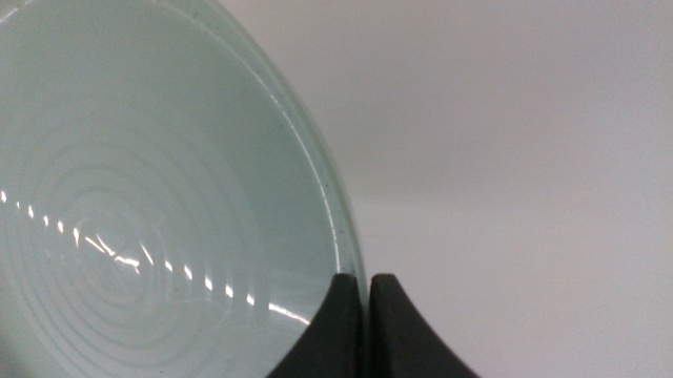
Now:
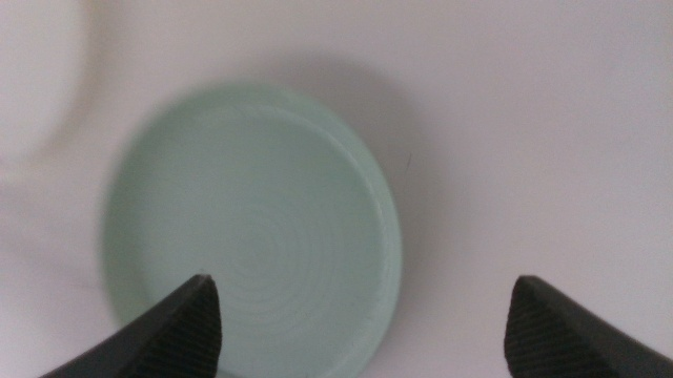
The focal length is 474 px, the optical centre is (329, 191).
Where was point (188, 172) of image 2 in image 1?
out of view
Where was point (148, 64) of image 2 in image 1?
out of view
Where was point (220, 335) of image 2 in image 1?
on the gripper
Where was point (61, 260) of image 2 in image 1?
out of view
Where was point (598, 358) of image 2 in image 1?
on the gripper
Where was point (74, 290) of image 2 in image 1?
out of view
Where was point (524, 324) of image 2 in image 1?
on the gripper
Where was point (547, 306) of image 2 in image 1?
on the gripper
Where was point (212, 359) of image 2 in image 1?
on the gripper
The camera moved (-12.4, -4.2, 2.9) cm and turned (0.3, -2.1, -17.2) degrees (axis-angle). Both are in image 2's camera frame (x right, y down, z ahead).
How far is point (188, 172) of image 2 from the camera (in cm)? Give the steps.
Match in image 1: out of view, so can't triangulate
Estimated depth ≈ 28.2 cm
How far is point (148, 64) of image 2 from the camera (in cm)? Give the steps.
Match in image 1: out of view, so can't triangulate
Estimated depth ≈ 29.8 cm
